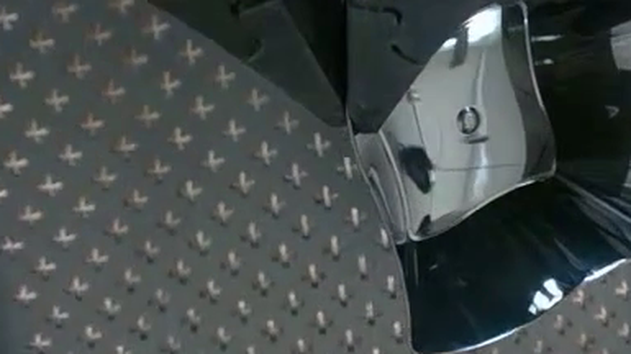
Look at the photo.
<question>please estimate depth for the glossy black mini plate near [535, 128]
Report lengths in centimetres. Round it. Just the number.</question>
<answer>14</answer>
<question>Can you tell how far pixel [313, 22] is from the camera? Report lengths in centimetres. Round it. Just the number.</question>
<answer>8</answer>
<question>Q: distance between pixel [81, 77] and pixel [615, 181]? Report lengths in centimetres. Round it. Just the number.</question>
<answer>15</answer>
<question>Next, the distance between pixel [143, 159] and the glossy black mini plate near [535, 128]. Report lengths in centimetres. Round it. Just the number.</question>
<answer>11</answer>
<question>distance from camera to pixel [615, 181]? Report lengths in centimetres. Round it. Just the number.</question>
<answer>13</answer>
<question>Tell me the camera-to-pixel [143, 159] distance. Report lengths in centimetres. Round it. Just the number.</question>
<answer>17</answer>
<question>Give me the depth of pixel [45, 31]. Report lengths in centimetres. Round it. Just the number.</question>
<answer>16</answer>
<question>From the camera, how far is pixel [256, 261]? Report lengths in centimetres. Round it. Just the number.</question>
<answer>17</answer>
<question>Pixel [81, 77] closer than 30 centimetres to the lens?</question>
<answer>Yes</answer>
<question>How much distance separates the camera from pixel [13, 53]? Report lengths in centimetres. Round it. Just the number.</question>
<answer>16</answer>
